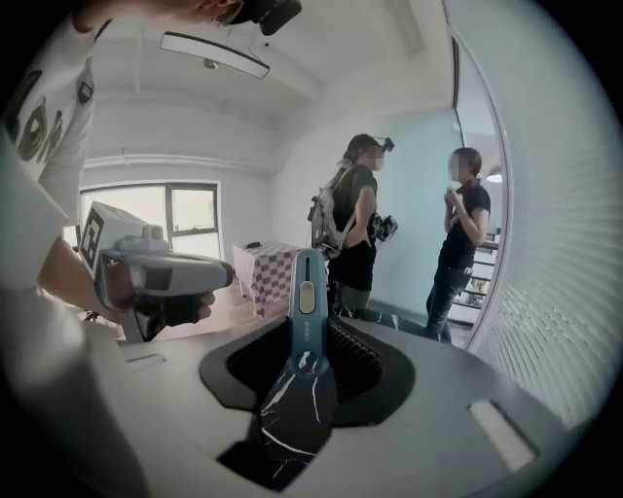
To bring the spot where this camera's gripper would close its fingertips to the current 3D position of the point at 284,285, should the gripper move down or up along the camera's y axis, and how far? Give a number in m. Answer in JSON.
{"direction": "down", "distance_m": 0.390}

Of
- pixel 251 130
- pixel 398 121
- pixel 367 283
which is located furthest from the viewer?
pixel 251 130

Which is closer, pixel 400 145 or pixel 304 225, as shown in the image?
pixel 400 145

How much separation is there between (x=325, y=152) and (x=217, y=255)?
2773mm

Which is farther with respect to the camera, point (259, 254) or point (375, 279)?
point (375, 279)

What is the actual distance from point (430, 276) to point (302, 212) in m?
2.115

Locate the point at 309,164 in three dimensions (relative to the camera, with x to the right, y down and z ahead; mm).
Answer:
(-62, -1381, 2304)

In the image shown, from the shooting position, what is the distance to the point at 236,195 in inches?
106.61

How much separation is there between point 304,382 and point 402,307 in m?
1.754

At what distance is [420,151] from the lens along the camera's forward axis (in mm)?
1232

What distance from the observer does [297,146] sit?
242.8 cm

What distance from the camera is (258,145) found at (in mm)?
2630

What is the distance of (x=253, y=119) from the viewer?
239.7 cm

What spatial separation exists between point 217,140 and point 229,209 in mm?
1346

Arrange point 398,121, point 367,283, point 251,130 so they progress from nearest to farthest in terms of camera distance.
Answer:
1. point 367,283
2. point 398,121
3. point 251,130

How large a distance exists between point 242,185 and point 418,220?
10.170ft

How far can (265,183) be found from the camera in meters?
3.073

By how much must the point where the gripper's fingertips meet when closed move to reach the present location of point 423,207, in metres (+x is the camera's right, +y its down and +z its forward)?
(1.195, -0.466, 1.221)

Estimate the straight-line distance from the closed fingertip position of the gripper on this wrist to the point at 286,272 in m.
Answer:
1.552

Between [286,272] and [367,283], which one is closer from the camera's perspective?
[367,283]

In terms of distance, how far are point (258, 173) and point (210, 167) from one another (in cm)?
100.9

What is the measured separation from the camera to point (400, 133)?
51.92 inches

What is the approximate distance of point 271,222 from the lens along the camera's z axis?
3.208m

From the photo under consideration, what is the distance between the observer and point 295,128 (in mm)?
2409

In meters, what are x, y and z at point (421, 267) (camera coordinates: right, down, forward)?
(1.211, 0.243, 1.421)

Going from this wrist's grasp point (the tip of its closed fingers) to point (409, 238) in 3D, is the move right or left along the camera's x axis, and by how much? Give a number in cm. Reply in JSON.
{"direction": "right", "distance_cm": 108.9}

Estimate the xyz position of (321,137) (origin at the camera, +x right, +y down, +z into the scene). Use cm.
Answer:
(14.5, -176.0, 206.1)
